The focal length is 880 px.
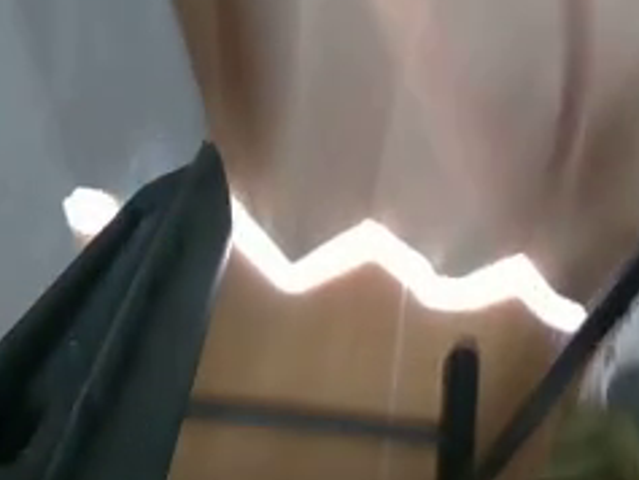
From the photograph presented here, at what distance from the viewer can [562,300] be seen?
1.085 m

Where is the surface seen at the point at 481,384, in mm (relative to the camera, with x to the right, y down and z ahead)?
(195, 173, 1033)

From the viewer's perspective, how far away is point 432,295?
1.074 meters

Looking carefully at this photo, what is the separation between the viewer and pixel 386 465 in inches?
38.77

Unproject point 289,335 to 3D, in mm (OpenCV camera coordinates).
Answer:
(-28, 111, 1041)

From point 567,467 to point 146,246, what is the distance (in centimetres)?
45.9

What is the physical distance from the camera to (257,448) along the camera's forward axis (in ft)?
3.198

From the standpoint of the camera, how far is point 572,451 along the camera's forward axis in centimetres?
53.6

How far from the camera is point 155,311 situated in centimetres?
12.8

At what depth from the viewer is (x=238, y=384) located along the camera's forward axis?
1009 millimetres

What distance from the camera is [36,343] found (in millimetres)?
116

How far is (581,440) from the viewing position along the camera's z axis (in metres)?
0.535

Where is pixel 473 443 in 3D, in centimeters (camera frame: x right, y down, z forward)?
(17.8, 23.4, 99.4)
